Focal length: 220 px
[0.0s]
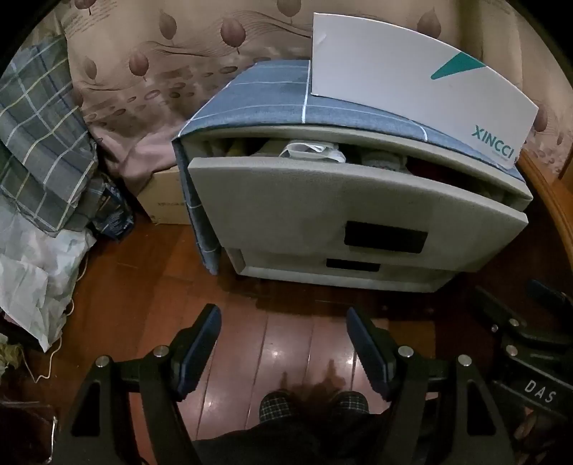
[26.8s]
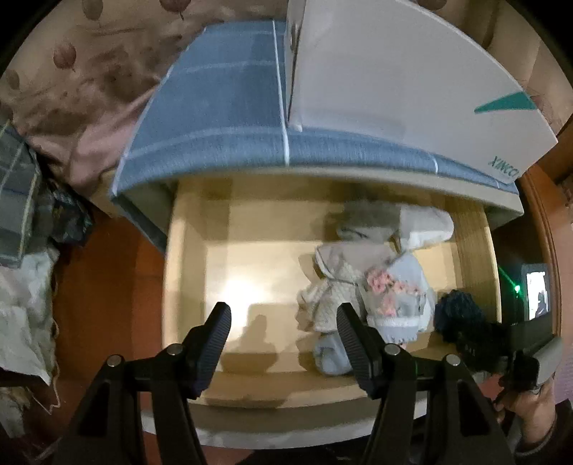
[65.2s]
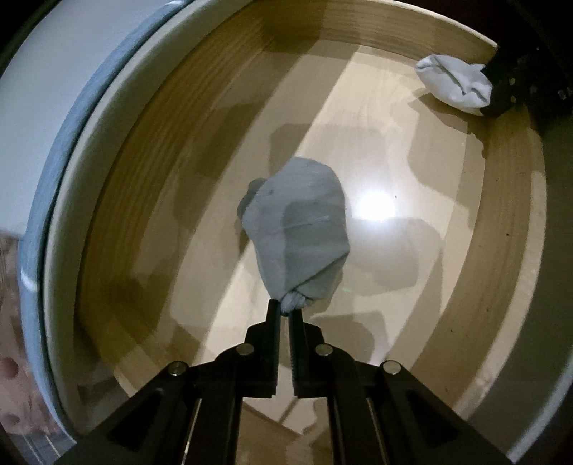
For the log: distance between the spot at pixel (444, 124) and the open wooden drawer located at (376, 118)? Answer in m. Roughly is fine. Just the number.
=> 0.06
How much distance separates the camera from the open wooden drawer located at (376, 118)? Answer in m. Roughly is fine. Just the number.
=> 0.15
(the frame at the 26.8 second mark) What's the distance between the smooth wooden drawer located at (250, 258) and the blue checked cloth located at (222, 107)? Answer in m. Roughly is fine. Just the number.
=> 0.17
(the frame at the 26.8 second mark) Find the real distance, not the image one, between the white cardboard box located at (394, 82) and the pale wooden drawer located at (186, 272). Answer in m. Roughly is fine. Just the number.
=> 0.23
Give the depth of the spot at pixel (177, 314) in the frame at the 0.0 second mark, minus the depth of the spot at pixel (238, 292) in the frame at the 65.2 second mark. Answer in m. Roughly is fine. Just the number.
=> 0.38
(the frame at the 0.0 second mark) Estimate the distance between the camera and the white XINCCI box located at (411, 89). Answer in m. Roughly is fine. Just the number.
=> 0.17
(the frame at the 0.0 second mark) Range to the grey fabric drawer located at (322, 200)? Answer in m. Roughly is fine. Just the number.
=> 0.22
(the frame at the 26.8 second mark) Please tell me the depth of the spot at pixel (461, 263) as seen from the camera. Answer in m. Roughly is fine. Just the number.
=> 0.28
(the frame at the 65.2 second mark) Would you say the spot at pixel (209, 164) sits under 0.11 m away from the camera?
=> No
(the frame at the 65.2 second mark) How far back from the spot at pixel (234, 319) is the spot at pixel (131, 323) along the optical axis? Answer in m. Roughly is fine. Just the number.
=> 0.03
